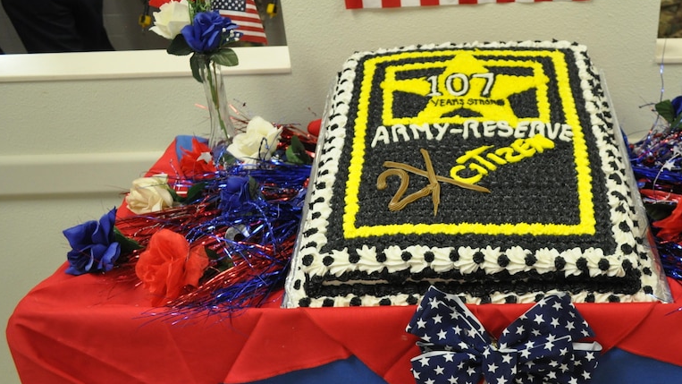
farther item, the red tablecloth at pixel (265, 341) vs the glass vase = The glass vase.
the surface at (444, 10) depth = 1.67 metres.
range to the surface at (590, 267) = 1.18 metres.
the surface at (63, 367) camera range = 1.27 metres.
measured distance the red tablecloth at pixel (265, 341) to the glass vase at pixel (215, 106) = 0.48 metres.
the surface at (444, 10) to the surface at (590, 267) straight line = 0.69 metres.
measured distance the surface at (550, 376) to the surface at (63, 367) = 0.66 metres.
viewer distance to the surface at (550, 376) = 1.18 metres.
